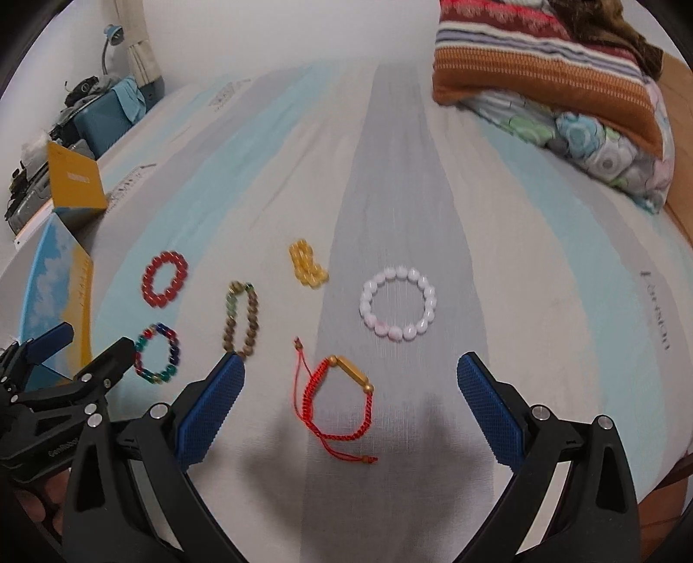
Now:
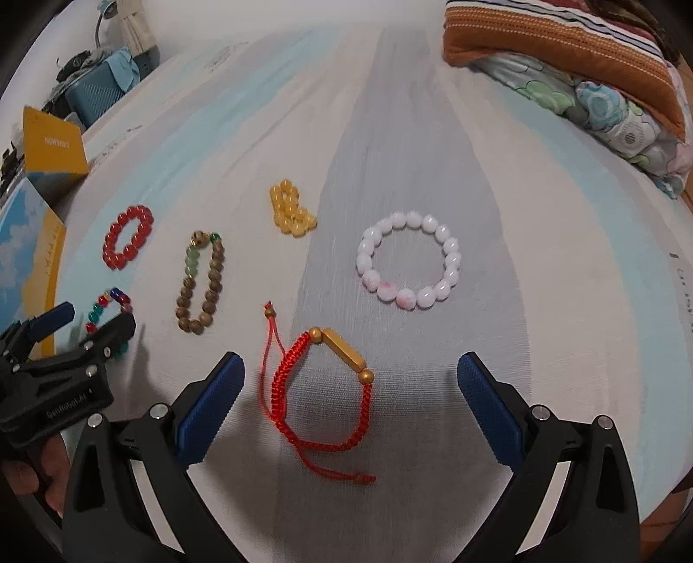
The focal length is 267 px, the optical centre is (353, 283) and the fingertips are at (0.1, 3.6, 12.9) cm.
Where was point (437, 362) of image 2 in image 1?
[418, 378]
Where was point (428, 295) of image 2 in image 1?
[411, 330]
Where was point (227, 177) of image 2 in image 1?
[251, 232]
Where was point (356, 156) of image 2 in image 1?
[356, 214]
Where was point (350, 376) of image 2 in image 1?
[358, 389]
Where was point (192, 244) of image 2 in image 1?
[231, 292]
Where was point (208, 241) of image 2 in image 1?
[244, 290]
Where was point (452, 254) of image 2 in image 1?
[430, 298]
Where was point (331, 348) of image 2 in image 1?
[344, 370]
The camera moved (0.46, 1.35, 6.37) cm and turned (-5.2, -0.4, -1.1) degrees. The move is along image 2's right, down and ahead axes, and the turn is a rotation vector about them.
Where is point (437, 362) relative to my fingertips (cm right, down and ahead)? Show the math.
Match in image 1: (418, 378)
Lens distortion: small
With the camera's turn undone = (418, 378) rotated by (5.2, 0.4, 1.1) degrees = (417, 353)
Disparity in x = 417 − 437 = -20 px
Pixels from centre = 417 − 353 = 64 px
Depth = (focal length × move right − pixels from centre × move ahead) ÷ disparity = (267 × 0.46 − 64 × 6.37) ÷ (-20) = (122.82 − 407.68) ÷ (-20) = -284.86 ÷ (-20) = 14.2 cm
Right of the camera ≈ 4.8 cm
Down from the camera ≈ 4.5 cm
Offset = (right, down, depth) − fingertips = (4.8, 4.5, 14.2) − (0.1, 3.6, 12.9) = (4.7, 0.9, 1.3) cm
Between the fingers? maybe
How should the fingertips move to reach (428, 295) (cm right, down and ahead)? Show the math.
Match in image 1: (411, 330)
Lens distortion: small
With the camera's turn undone = (411, 330) rotated by (5.2, 0.4, 1.1) degrees = (412, 307)
Disparity in x = 412 − 428 = -16 px
Pixels from centre = 412 − 353 = 59 px
Depth = (focal length × move right − pixels from centre × move ahead) ÷ disparity = (267 × 0.46 − 59 × 6.37) ÷ (-16) = (122.82 − 375.83) ÷ (-16) = -253.01 ÷ (-16) = 15.8 cm
Right of the camera ≈ 4.6 cm
Down from the camera ≈ 0.7 cm
Offset = (right, down, depth) − fingertips = (4.6, 0.7, 15.8) − (0.1, 3.6, 12.9) = (4.5, -2.9, 2.9) cm
Between the fingers? no
